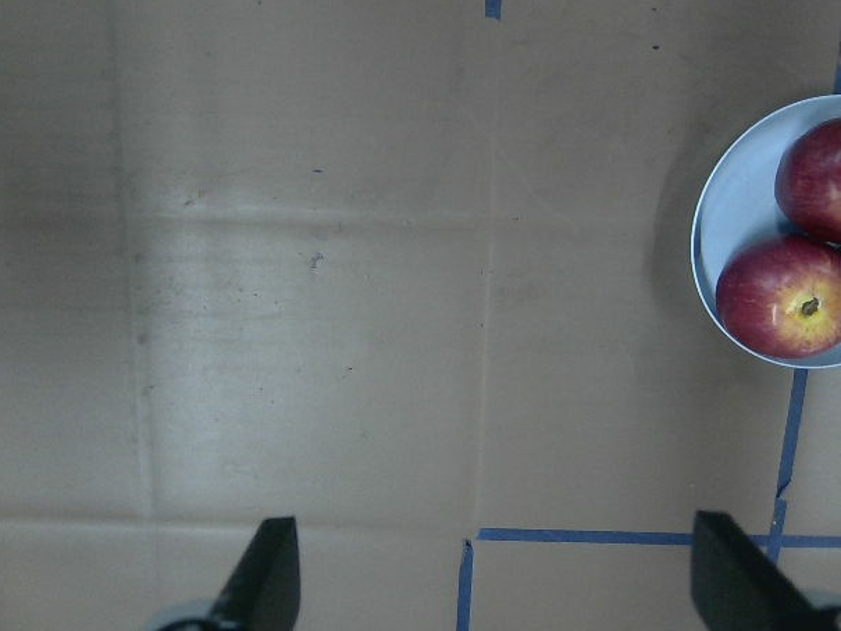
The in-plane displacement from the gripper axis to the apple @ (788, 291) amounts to 20 cm to the right and 4 cm up.
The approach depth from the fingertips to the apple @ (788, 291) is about 23 cm.
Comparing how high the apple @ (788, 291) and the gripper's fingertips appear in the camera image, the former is higher.
